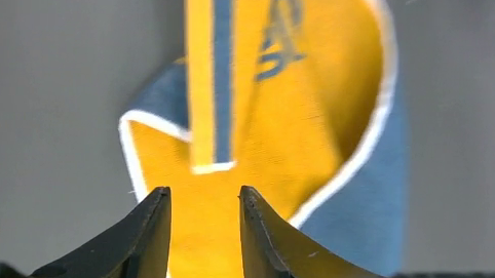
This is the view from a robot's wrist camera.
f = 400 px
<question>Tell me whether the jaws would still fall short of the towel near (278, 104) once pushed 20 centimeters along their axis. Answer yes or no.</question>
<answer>no</answer>
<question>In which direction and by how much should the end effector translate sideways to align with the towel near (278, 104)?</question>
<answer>4.9 centimeters right</answer>
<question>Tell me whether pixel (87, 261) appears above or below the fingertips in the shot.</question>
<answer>below</answer>
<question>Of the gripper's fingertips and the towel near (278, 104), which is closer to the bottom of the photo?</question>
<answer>the gripper's fingertips</answer>
